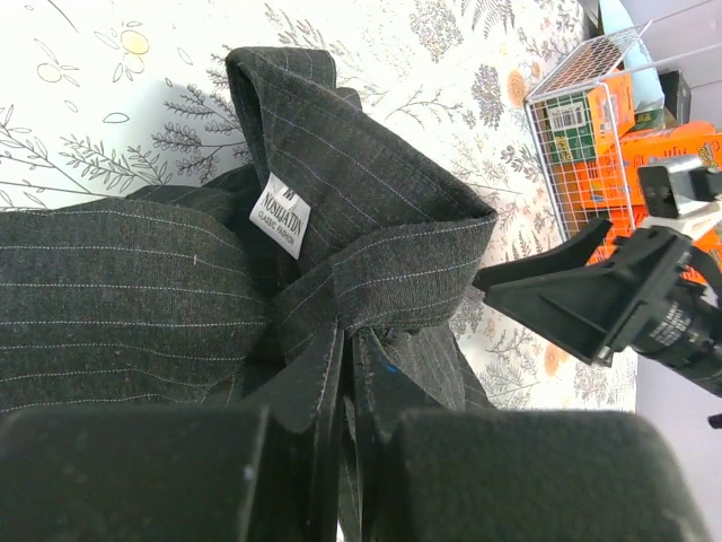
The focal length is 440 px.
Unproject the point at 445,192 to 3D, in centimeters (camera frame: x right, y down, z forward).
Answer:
(2.9, -2.6, 13.8)

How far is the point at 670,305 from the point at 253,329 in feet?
0.98

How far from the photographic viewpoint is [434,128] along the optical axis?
0.37 metres

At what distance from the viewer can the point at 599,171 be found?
1.573ft

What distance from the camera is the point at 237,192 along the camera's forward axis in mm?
218

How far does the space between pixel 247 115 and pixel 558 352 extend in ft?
1.66

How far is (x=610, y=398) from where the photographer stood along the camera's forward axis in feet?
2.26

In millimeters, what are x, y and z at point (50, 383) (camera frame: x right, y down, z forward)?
(-97, 35, 140)

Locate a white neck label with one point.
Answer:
[279,215]

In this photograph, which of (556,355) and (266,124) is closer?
(266,124)

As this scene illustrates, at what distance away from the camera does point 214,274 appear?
0.15 metres

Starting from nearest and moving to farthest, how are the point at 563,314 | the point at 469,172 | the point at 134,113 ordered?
1. the point at 134,113
2. the point at 563,314
3. the point at 469,172

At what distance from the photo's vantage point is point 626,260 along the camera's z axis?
0.28 metres

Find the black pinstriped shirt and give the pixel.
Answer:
(373, 226)

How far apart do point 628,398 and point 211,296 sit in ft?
2.72

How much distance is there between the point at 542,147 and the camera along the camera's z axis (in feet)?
1.64

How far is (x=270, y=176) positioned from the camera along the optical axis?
0.17 m

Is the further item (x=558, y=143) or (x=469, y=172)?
(x=558, y=143)

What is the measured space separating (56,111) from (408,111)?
0.24 metres
